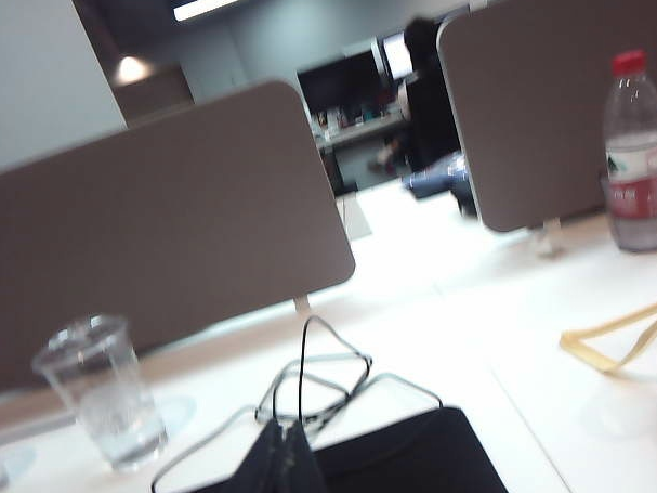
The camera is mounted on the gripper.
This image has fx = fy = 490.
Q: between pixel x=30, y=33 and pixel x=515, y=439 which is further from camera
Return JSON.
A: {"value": "pixel x=30, y=33"}
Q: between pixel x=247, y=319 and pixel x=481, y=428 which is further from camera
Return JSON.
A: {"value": "pixel x=247, y=319"}
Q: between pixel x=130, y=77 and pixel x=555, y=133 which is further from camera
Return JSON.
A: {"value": "pixel x=130, y=77"}
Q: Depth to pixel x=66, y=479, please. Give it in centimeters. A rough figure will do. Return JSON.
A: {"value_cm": 54}
